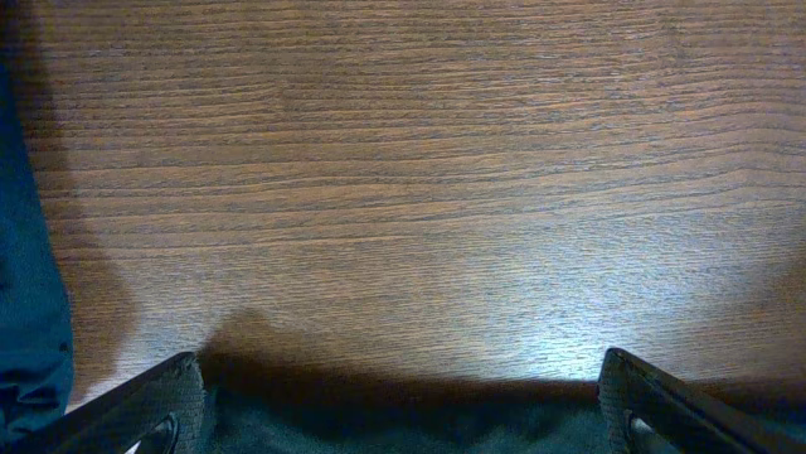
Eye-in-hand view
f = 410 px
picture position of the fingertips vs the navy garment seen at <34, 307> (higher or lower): lower
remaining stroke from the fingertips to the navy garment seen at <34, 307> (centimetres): 4.7
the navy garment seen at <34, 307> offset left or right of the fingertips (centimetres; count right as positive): -13.3
